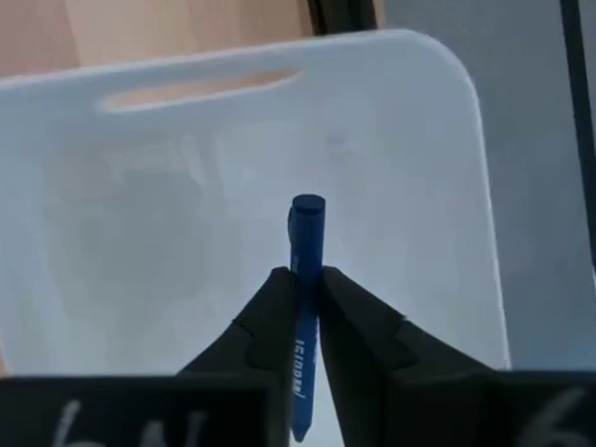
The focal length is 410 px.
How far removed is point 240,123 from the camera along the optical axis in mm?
171

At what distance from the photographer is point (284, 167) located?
179 millimetres

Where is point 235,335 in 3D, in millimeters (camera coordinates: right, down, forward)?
(-11, 19, 71)

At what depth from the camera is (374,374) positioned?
0.222 ft

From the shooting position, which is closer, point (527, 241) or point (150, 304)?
point (150, 304)

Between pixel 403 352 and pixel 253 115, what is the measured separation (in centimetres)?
12.9

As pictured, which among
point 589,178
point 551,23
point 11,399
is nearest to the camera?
point 11,399

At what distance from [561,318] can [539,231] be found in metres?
0.30

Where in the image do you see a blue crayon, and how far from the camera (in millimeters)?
(304, 250), 95 millimeters

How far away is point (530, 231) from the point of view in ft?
4.30

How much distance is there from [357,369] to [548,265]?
58.42 inches

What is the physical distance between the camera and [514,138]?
125.6 centimetres

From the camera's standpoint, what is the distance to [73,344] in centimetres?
15.6

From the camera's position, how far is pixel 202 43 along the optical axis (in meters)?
0.17

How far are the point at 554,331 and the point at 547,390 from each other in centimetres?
158.5

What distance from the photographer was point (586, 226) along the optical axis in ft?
4.54

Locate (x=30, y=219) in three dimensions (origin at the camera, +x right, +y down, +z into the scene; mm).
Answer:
(-101, -2, 146)

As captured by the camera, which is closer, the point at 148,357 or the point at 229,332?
the point at 229,332
